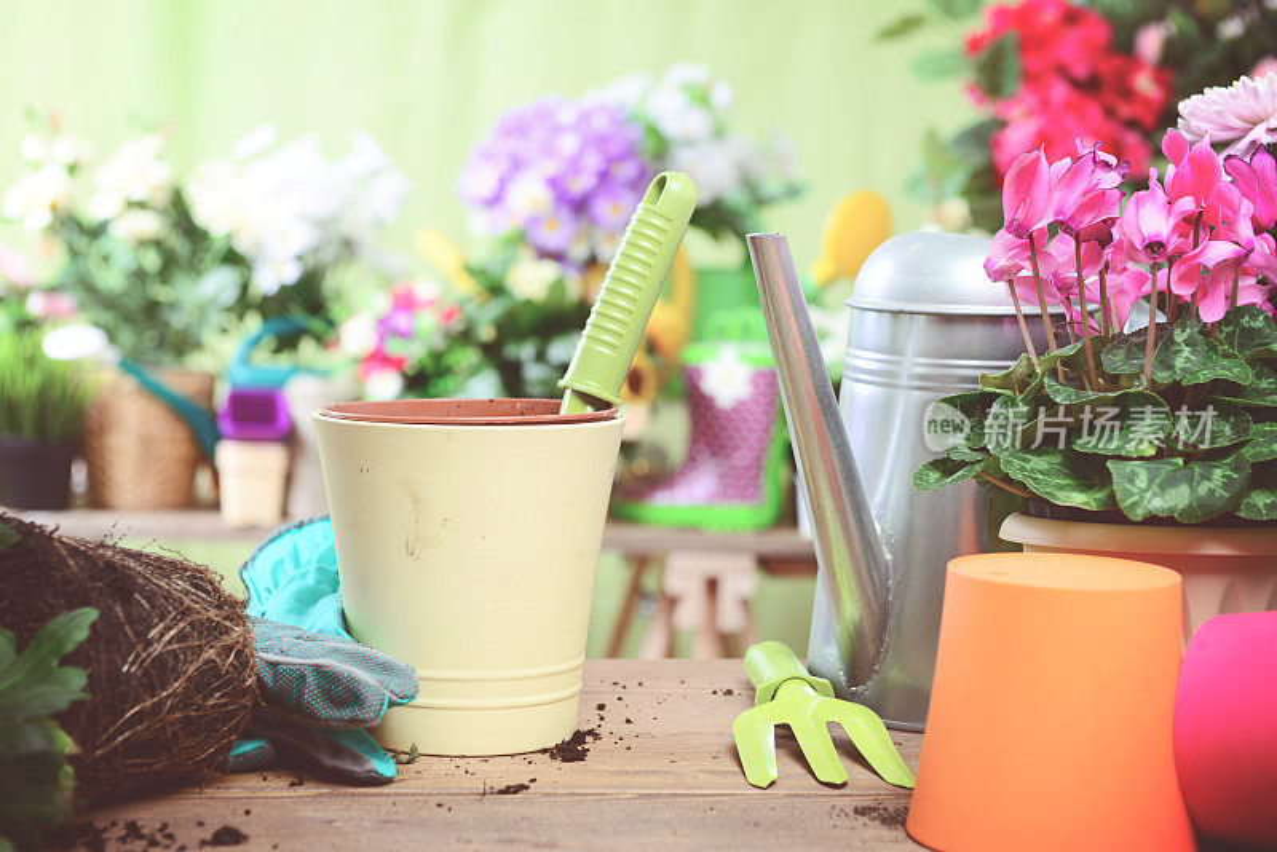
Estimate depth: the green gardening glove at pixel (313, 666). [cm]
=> 92.0 centimeters
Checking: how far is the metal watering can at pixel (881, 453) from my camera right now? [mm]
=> 1049 millimeters
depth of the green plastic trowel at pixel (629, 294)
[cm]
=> 96.9 centimeters
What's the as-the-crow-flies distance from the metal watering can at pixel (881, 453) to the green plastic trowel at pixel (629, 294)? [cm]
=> 17.7 centimeters
